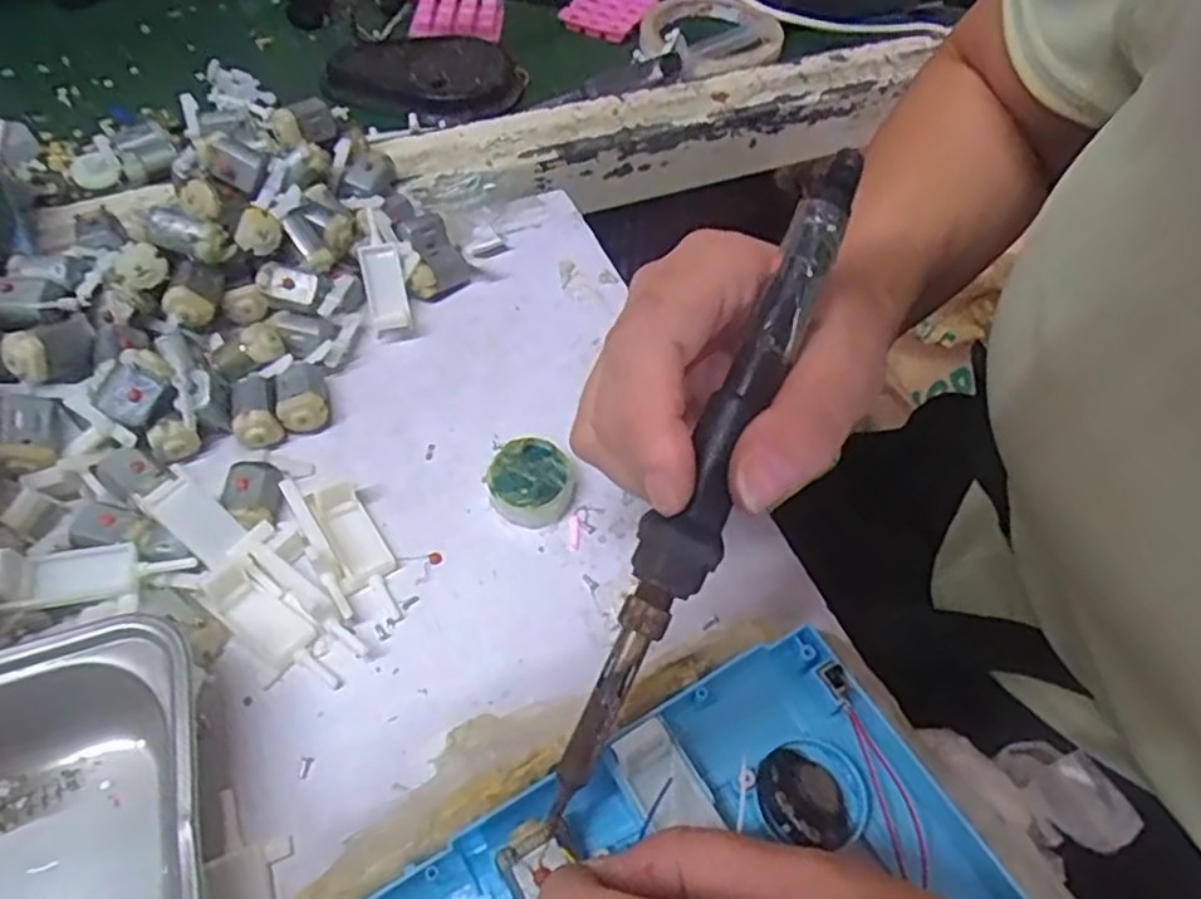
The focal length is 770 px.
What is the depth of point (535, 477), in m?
0.296
